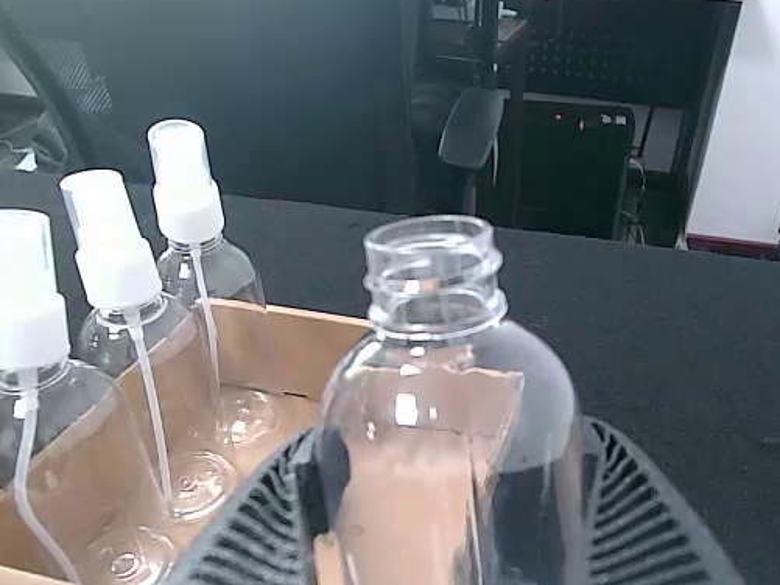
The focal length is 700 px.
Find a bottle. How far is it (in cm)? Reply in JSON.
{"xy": [452, 406], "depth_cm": 10.9}
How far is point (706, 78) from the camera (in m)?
1.630
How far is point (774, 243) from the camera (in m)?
1.709
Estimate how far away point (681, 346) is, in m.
0.391
